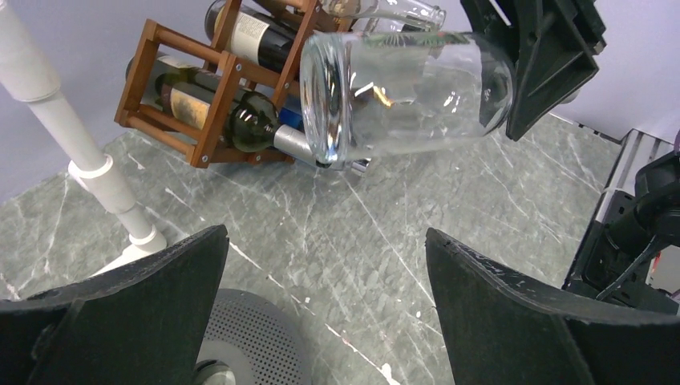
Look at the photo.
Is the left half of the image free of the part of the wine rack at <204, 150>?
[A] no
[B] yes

[A] no

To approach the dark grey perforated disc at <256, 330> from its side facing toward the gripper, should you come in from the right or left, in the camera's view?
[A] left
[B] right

[B] right

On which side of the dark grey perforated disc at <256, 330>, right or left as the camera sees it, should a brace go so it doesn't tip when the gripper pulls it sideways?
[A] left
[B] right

[B] right

